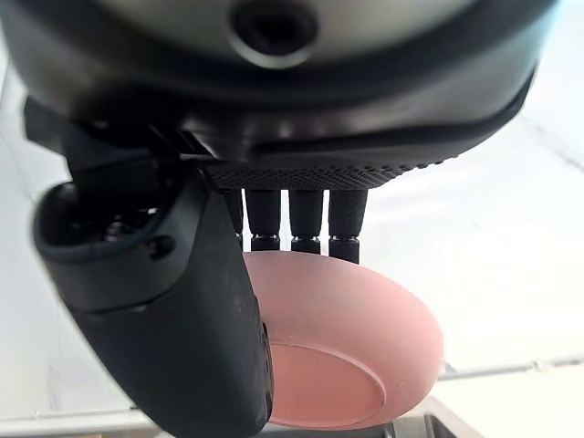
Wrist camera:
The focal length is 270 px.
the surface at (x=62, y=81) observed depth: 4.2cm
direct distance the surface at (x=128, y=52)–the surface at (x=39, y=381): 83.9cm
less depth (the surface at (x=303, y=376) vs the surface at (x=128, y=52)): the surface at (x=128, y=52)
the surface at (x=553, y=94) depth (from camera): 51.2cm
the surface at (x=505, y=299) or the surface at (x=127, y=332) in front: the surface at (x=127, y=332)
the surface at (x=39, y=381) range from camera: 59.2cm
